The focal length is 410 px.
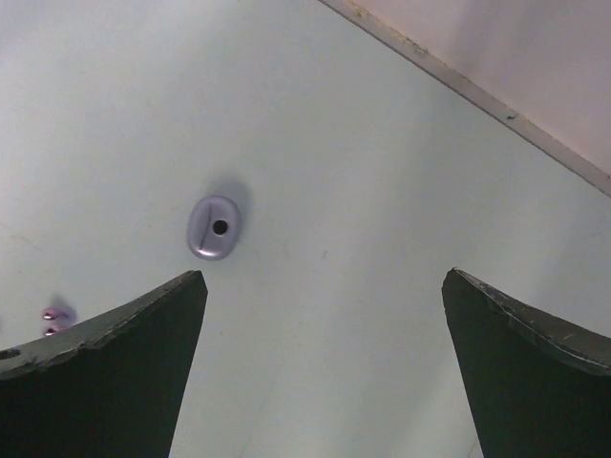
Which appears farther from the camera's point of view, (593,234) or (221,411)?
(593,234)

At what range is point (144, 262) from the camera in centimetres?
41.1

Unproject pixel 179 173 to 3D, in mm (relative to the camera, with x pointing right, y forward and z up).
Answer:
(-129, 427, 57)

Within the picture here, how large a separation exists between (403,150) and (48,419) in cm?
42.0

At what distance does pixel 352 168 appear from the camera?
0.44 m

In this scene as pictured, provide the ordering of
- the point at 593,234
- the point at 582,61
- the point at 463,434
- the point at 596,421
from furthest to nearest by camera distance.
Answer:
the point at 593,234 > the point at 463,434 > the point at 582,61 > the point at 596,421

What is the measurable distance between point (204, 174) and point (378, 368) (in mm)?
264

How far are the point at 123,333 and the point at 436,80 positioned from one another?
45.7cm

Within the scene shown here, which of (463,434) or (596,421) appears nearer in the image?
(596,421)

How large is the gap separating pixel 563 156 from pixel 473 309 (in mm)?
436

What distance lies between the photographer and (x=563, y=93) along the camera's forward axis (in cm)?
40.3

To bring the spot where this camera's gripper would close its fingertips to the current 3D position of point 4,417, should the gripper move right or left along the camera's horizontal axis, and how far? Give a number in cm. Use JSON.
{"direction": "left", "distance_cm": 4.9}

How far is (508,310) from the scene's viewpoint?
10.0 cm

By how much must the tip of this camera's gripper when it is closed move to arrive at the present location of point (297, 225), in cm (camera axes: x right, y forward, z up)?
(-1.5, 27.4, 2.1)

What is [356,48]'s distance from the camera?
461 millimetres

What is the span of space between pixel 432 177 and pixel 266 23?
25.3 centimetres

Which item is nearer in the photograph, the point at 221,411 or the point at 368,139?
the point at 221,411

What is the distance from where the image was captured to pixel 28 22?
448 mm

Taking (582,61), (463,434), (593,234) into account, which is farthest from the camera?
(593,234)

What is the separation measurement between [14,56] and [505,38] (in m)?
0.50

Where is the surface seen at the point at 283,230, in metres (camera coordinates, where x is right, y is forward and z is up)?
(-0.022, 0.422, -0.002)

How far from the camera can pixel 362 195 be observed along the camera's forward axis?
432 millimetres

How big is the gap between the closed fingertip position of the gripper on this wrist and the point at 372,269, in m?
0.28

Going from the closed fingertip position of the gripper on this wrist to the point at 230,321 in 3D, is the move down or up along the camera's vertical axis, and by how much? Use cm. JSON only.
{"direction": "down", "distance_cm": 7.2}

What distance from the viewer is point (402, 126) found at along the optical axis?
447mm

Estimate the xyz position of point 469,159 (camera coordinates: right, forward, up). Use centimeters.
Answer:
(18.1, 44.4, 7.6)

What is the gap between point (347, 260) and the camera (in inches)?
16.53
